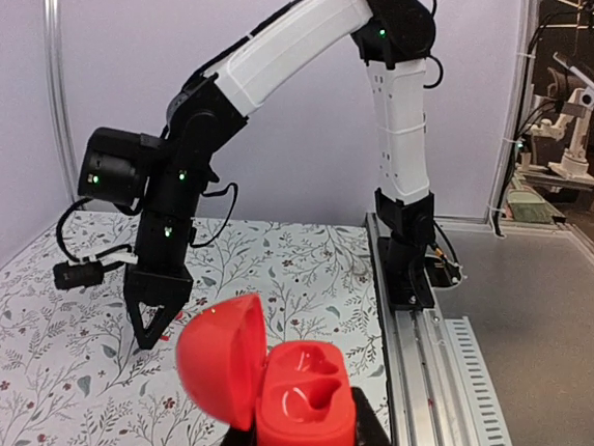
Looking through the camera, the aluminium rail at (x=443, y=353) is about 41cm away.
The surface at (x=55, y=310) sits 45cm from the camera.
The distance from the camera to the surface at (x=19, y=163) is 60cm.
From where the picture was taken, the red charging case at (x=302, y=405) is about 7cm away.
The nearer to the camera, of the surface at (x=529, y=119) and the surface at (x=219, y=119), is the surface at (x=219, y=119).
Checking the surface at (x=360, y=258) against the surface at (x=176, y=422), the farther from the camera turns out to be the surface at (x=360, y=258).
